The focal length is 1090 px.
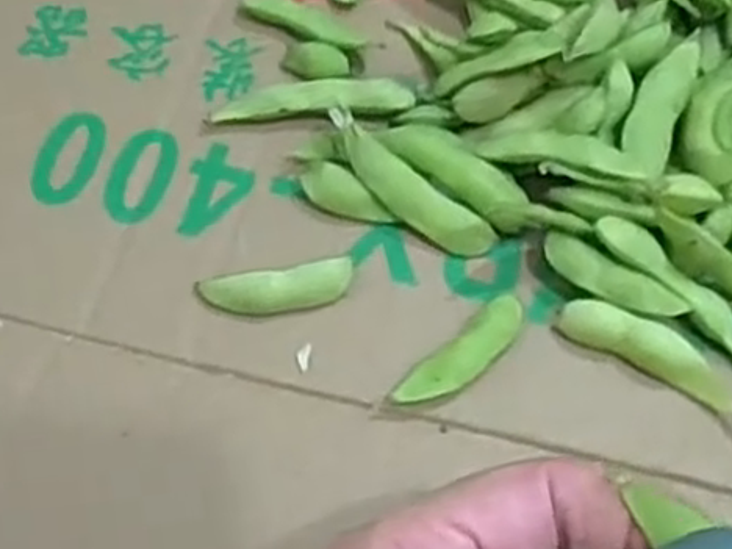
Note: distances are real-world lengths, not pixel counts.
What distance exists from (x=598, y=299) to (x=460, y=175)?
0.052m

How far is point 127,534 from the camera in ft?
0.908

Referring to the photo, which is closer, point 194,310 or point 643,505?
point 643,505

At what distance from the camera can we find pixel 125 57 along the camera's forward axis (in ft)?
1.149

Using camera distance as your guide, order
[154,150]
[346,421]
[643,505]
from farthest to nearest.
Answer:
[154,150]
[346,421]
[643,505]

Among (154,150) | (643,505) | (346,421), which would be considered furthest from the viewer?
(154,150)

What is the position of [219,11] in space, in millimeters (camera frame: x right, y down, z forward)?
(-49, -88, 362)

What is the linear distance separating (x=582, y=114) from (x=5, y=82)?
0.588 feet

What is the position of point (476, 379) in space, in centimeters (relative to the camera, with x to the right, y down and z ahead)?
(3.0, 2.8, 29.8)

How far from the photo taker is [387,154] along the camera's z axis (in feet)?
1.046

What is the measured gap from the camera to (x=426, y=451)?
0.290 meters

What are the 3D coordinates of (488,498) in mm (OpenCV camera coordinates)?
(23, 43, 212)

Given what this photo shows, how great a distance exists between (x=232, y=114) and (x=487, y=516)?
171mm

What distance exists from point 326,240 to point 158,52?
9.1 centimetres

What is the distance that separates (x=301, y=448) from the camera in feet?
0.945

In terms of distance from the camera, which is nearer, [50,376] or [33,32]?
[50,376]

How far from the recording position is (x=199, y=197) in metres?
0.326

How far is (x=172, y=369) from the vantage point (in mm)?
299

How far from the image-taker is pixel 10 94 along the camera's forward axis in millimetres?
340

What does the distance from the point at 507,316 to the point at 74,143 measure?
0.466 feet

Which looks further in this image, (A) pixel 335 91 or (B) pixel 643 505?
(A) pixel 335 91

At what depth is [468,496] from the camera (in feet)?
0.696

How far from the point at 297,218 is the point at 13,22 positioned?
0.398ft
